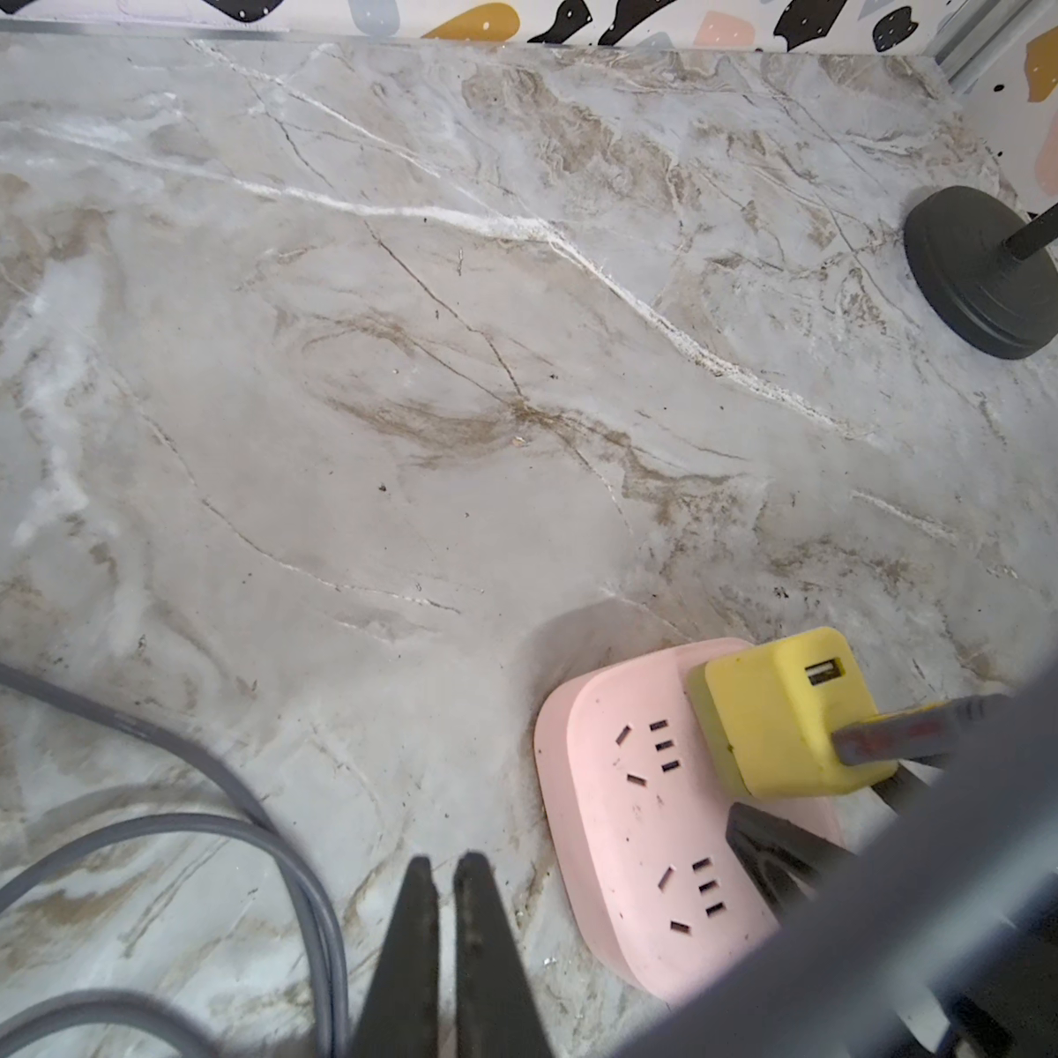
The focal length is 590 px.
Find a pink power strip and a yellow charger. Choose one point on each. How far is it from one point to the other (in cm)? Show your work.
Pink power strip: at (666, 901), depth ≈ 18.3 cm
Yellow charger: at (783, 692), depth ≈ 16.4 cm
Offset across the image ≈ 6.9 cm
Depth offset = 18.3 - 16.4 = 1.9 cm
Distance = √(offset across the image² + depth offset²) = √(6.9² + 1.9²) = 7.2 cm
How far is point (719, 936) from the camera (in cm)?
18.4
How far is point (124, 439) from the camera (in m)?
0.210
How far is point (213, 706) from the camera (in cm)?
19.3
